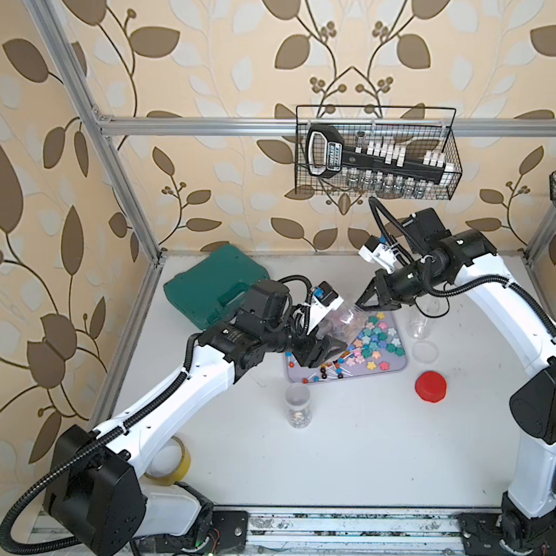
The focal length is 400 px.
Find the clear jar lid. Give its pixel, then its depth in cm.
(426, 352), 101.2 cm
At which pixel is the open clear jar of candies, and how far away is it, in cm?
(298, 397), 84.6 cm
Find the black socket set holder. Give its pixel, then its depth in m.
(385, 167), 0.849 m
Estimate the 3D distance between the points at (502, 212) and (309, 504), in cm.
92.0
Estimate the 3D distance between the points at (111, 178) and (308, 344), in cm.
73.1
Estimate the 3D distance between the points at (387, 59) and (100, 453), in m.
0.870
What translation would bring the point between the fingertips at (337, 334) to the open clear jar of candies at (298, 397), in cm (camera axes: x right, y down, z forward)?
-8.2, 14.2, 6.9
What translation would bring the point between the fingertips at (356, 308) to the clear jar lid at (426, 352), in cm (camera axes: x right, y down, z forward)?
20.0, 12.1, 22.2
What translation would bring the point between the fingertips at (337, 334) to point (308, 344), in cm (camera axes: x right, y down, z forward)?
-5.6, 0.9, -8.8
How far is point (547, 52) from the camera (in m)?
0.824
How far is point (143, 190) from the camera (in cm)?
109.3
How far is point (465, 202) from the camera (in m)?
1.115
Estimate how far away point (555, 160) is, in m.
1.017
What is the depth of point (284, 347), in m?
0.670
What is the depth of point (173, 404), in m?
0.477
